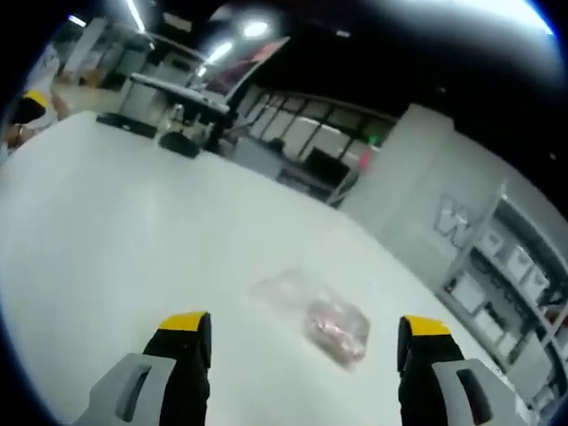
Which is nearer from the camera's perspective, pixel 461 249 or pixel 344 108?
pixel 461 249

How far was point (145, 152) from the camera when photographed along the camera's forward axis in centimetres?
29.1

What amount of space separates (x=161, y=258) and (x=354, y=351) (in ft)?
0.616

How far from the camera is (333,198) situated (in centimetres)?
275.3

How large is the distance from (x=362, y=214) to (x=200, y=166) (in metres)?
2.494

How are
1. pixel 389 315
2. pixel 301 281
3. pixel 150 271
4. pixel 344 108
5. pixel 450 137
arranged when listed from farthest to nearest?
pixel 344 108, pixel 450 137, pixel 389 315, pixel 301 281, pixel 150 271

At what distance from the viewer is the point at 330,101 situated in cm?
381.1

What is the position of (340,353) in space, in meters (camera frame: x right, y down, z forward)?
(0.050, 0.129, 0.148)

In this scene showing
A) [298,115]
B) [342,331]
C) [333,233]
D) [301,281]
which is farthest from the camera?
[298,115]

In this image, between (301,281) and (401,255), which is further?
(401,255)

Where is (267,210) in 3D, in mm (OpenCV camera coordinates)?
(-32, -5, 404)

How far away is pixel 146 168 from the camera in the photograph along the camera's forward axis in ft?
0.821

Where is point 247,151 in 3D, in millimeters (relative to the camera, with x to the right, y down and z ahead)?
(-433, -728, 2295)

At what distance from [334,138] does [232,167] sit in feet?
11.833

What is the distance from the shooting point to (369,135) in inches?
127.80

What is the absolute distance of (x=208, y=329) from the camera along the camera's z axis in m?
0.093

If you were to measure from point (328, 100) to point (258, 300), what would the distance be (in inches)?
179.55

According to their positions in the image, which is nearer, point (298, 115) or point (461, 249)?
point (461, 249)

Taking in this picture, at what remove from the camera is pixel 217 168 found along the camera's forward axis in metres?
0.453

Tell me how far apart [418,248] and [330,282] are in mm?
2419

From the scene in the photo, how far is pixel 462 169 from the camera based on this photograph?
1801mm

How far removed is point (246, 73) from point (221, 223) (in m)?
0.374

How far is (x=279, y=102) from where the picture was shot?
462.9 cm
